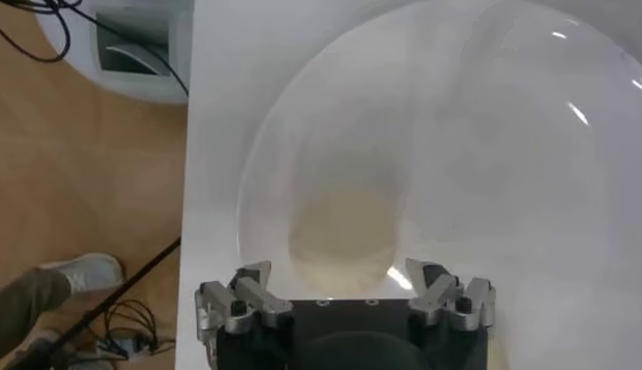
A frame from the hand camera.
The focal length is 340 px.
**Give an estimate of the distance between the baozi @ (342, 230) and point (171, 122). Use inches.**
Approximately 37 inches

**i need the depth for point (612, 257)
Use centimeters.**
Approximately 24 centimeters

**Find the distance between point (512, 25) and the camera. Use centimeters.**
Approximately 22 centimeters

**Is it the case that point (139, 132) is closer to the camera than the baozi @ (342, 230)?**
No

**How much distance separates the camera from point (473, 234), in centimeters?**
Approximately 25 centimeters

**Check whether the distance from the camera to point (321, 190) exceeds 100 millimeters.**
Yes

